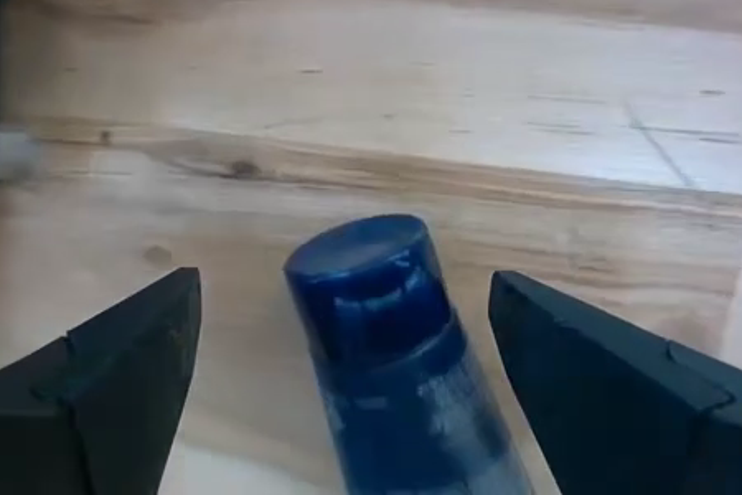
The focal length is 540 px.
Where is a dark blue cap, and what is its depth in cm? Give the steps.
Position in the image: (365, 281)
Edge pixels: (301, 314), (439, 268)
Size in pixels = √((439 − 301)² + (314 − 268)²) = 145 px
Physical size ≈ 2.8 cm
Depth = focal length × physical size / size in pixels = 540 × 2.8 / 145 = 10.4 cm
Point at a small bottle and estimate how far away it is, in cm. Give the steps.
Position in the image: (413, 413)
Edge pixels: (325, 403), (468, 346)
Size in pixels = √((468 − 325)² + (403 − 346)²) = 154 px
Physical size ≈ 3.0 cm
Depth = focal length × physical size / size in pixels = 540 × 3.0 / 154 = 10.5 cm
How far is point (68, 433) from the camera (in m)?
0.056
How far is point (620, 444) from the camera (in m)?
0.067
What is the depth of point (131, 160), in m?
0.128
